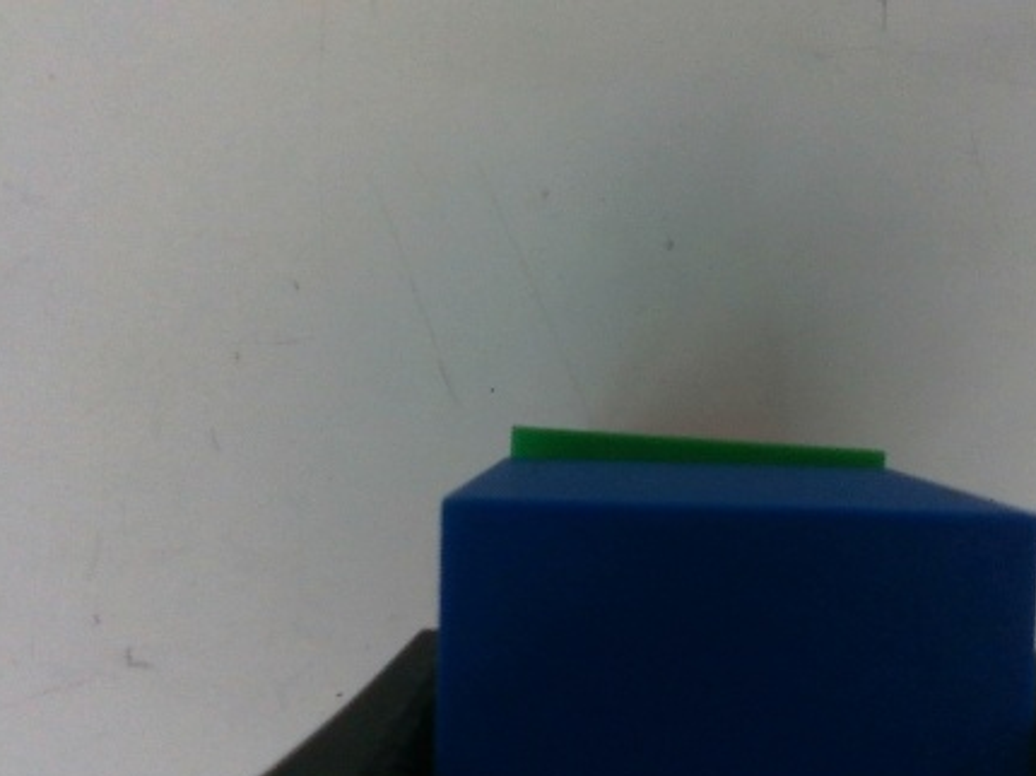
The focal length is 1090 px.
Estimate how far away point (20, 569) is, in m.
0.22
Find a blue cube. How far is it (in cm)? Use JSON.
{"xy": [736, 688], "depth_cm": 10.1}
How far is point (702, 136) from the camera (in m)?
0.25
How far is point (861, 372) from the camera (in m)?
0.24
